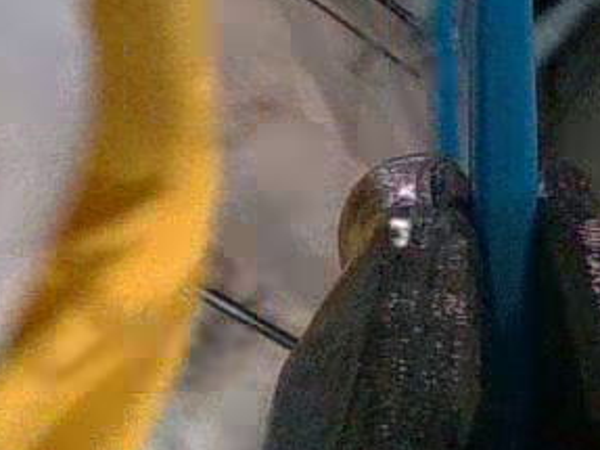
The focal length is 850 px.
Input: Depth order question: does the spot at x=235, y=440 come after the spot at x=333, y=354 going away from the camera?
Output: yes
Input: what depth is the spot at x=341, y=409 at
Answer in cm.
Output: 6.1 centimeters
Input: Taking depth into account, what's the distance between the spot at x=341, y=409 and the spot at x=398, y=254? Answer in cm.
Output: 1.6 centimeters
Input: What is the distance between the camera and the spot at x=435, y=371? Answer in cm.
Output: 6.3 centimeters
